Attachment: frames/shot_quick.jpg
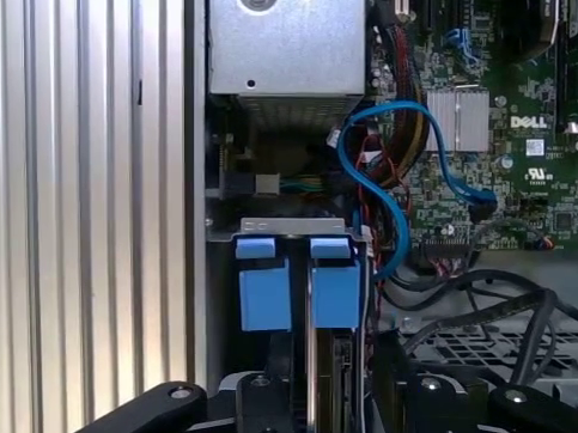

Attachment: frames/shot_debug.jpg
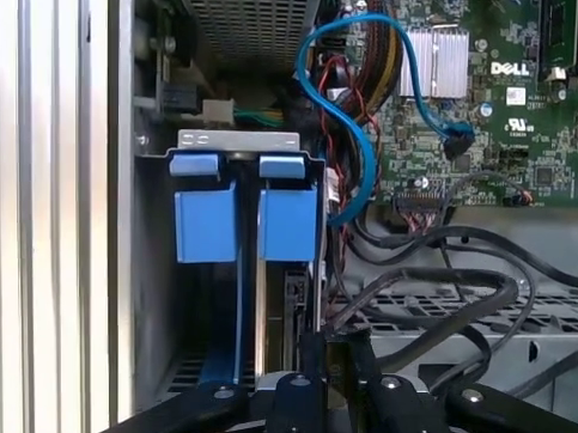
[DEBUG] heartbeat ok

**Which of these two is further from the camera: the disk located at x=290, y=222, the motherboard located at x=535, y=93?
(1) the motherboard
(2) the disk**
(1)

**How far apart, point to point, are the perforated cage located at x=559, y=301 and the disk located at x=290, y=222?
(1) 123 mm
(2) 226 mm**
(2)

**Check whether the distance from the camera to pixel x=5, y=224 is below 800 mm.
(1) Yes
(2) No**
(1)

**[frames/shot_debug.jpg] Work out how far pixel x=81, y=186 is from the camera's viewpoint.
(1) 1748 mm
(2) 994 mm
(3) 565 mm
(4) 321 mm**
(4)

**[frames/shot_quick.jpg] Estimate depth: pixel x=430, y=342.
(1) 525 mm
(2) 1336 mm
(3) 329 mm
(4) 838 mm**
(3)

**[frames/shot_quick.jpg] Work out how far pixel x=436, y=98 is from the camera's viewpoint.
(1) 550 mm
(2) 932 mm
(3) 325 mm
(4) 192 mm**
(3)

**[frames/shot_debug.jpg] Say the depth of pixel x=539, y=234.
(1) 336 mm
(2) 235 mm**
(1)

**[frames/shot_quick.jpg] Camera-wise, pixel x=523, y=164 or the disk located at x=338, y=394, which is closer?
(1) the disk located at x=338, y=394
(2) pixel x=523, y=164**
(1)

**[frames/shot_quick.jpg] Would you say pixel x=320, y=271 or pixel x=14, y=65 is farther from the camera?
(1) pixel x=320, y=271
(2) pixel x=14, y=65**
(2)

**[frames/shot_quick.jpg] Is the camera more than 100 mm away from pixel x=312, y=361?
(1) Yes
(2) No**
(1)

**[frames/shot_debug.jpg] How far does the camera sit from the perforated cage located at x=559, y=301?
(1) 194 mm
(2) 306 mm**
(2)

